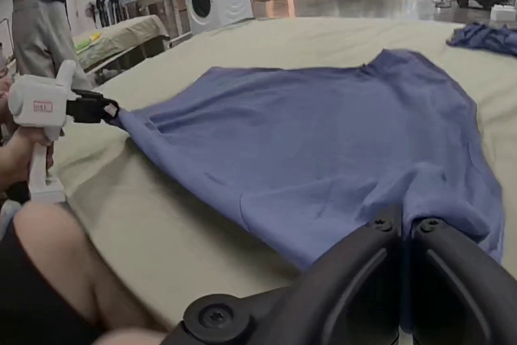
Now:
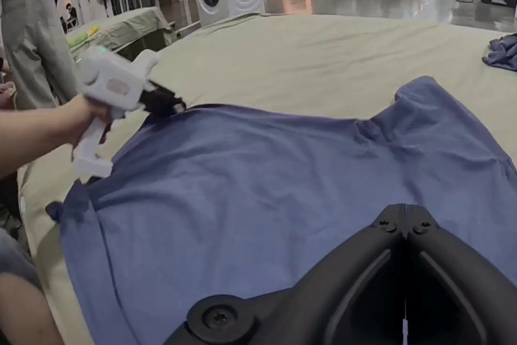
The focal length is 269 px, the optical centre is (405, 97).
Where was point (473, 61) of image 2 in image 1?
[438, 43]
